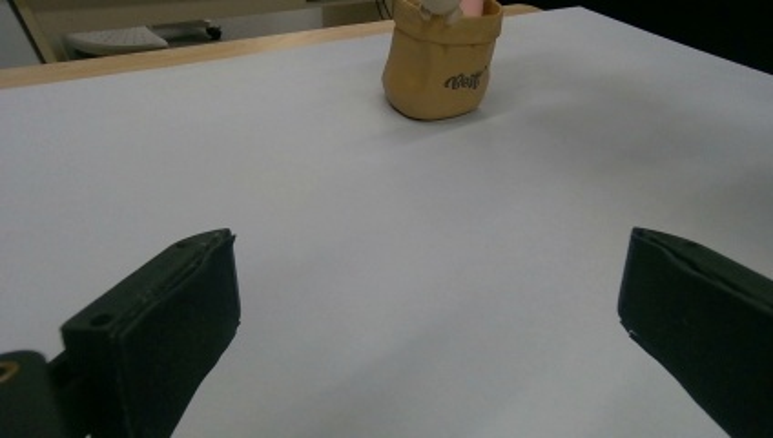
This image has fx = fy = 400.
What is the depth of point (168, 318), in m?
0.06
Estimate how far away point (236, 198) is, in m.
0.23
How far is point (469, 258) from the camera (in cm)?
21.0
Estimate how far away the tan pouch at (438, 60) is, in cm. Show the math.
True size ~ 7.8 cm
Edges: (387, 60), (491, 60)
Size in pixels = 491 - 387 = 104 px
Depth = focal length * true size / size in pixels = 400 * 7.8 / 104 = 30.0 cm
